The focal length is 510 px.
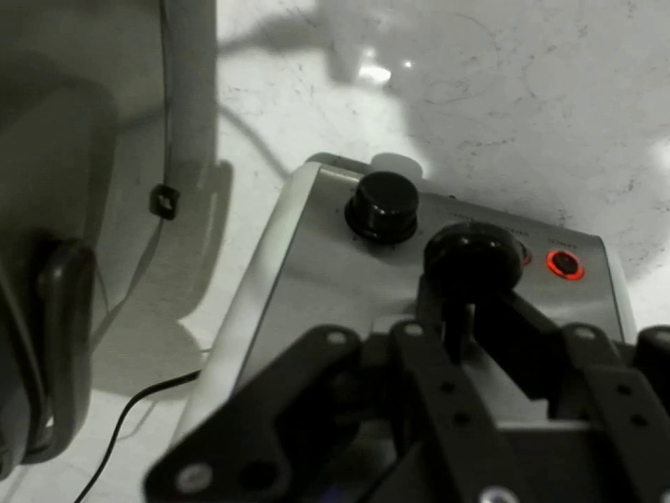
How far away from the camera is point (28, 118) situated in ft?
0.415

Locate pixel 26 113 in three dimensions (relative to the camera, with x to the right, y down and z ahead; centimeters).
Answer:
(-7.2, -3.2, 12.5)

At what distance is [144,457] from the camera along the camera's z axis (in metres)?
0.634

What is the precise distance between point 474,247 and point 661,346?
0.200ft

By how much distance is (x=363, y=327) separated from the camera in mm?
175

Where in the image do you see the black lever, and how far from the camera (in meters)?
(473, 262), 0.163 meters

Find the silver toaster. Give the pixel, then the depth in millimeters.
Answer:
(329, 279), 185 millimeters

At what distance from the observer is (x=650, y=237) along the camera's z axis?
0.811 ft

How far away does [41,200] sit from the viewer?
0.464ft

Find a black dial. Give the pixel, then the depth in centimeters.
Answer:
(382, 207), 19.2 centimeters

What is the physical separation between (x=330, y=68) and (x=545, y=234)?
11.8 centimetres

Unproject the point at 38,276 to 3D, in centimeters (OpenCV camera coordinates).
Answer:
(-8.2, 0.7, 14.8)

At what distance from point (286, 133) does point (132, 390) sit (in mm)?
360

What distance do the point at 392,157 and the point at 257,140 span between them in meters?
0.068

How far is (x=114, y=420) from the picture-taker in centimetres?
56.9

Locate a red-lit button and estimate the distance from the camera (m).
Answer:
[565,265], 0.205 m

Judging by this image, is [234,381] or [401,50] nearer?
[234,381]

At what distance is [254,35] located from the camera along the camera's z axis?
219 mm

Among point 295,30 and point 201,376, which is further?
point 295,30

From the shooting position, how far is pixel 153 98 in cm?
18.6

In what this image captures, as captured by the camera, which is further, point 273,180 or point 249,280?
point 273,180
